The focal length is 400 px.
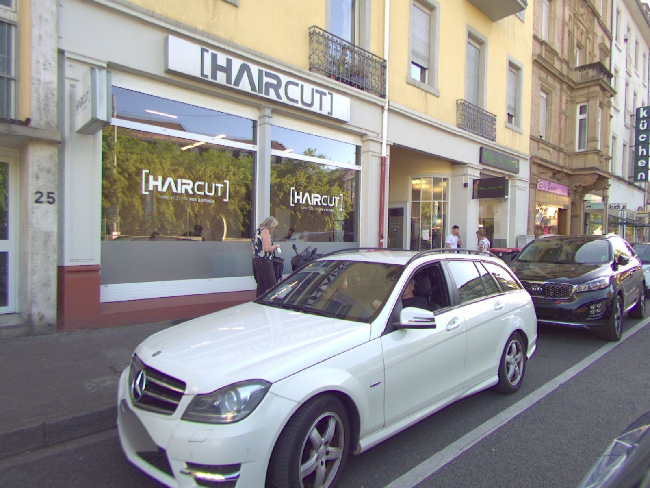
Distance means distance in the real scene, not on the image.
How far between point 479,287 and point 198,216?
943 centimetres

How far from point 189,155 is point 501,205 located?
1146cm

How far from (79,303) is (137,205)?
604 centimetres

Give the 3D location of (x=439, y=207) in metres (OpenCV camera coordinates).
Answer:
(4.13, -1.29, 14.90)

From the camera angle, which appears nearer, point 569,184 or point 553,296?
point 553,296

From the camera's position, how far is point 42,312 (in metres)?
5.02

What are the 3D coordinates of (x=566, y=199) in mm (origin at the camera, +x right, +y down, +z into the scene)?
(10856, -1921, 18794)

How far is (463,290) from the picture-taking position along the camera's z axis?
449cm

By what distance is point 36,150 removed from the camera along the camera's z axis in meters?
4.93

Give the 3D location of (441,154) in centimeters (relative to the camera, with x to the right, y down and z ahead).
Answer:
(336, -249, 1180)

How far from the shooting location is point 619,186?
2550cm

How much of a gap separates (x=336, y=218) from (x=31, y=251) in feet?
28.2

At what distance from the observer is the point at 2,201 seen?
17.7 ft

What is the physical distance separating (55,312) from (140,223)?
6063 mm

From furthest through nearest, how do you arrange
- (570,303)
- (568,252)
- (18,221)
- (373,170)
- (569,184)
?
1. (569,184)
2. (373,170)
3. (568,252)
4. (570,303)
5. (18,221)

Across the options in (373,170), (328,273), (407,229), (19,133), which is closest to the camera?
(328,273)

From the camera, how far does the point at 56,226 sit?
5138mm

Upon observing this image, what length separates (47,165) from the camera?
501cm

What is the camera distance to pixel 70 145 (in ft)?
17.1

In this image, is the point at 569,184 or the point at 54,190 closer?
the point at 54,190

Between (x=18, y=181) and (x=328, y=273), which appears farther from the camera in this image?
(x=18, y=181)

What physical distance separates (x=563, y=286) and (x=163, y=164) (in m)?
9.94

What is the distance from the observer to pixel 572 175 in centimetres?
1922
